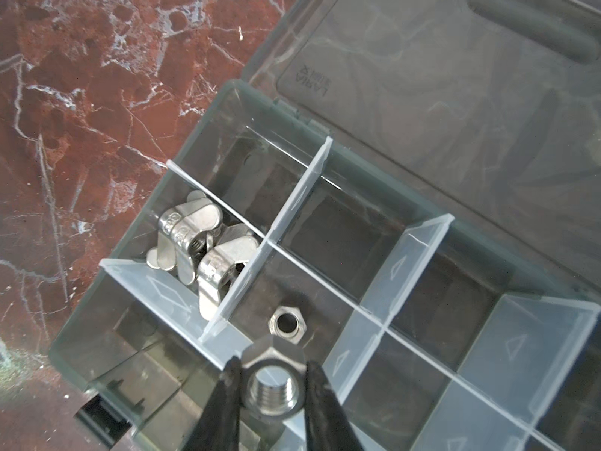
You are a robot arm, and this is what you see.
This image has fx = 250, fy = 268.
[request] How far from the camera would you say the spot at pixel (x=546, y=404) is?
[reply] 5.0 in
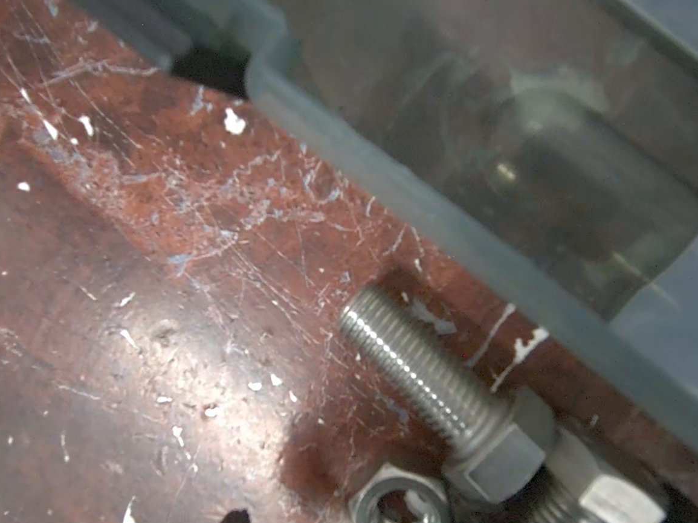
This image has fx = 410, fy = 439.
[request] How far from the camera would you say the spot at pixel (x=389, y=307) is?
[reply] 3.6 in
